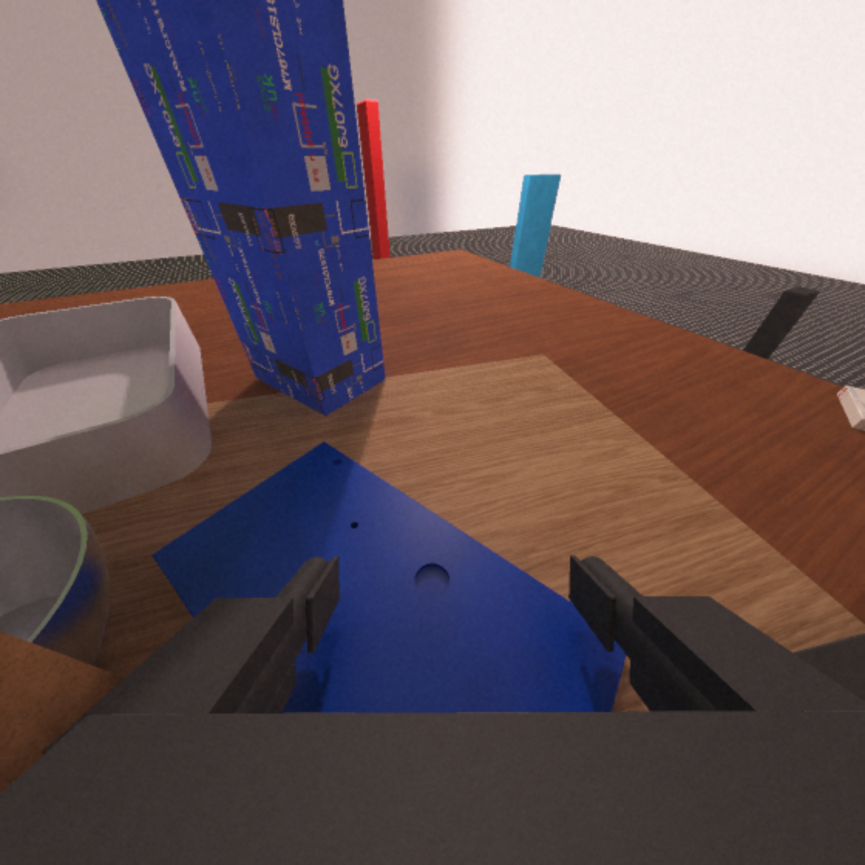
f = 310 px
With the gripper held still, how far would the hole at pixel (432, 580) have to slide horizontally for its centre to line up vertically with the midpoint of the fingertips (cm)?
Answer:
1.2 cm
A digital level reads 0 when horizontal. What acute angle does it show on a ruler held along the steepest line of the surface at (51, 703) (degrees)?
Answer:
90 deg
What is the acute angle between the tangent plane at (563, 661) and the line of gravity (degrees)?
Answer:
90 deg
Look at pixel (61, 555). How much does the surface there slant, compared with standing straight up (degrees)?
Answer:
27 deg
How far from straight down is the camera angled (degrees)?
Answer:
49 deg
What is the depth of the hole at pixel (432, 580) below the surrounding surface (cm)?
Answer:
0.3 cm
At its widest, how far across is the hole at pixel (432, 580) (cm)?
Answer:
1.7 cm
